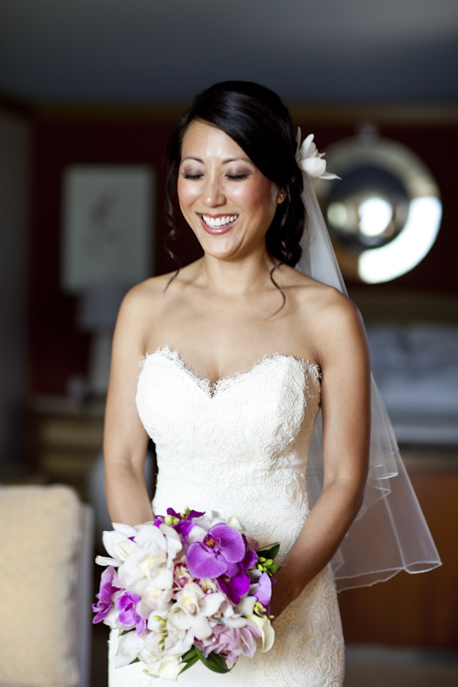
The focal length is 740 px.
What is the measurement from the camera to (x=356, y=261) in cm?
608

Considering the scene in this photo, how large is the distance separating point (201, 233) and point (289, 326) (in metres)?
0.29

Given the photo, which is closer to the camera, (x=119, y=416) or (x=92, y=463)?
(x=119, y=416)

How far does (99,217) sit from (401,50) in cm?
286

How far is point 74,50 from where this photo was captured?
4772 millimetres

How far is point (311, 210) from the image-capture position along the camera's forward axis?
190cm

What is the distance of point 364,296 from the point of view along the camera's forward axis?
6.10 meters

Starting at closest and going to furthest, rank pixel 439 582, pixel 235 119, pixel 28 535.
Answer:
1. pixel 235 119
2. pixel 28 535
3. pixel 439 582

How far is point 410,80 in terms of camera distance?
534 centimetres

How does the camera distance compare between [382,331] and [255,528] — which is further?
[382,331]

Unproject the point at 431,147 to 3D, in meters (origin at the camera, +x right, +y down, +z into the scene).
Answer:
(1.64, -1.58, 6.01)

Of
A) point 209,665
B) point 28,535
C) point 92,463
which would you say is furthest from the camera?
point 92,463

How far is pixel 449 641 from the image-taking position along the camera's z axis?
392 cm

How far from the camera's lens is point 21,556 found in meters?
2.23

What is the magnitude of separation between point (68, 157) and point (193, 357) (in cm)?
515

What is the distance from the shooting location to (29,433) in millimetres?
5745

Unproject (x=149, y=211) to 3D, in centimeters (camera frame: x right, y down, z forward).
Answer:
(-67, -111, 625)

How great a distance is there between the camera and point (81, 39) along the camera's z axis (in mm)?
4541

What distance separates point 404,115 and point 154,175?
2105 millimetres

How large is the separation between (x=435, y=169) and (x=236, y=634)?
542cm

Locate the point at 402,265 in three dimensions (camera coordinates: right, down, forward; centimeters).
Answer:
(141, -63, 601)

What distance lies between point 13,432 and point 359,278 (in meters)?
3.13

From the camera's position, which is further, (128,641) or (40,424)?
(40,424)
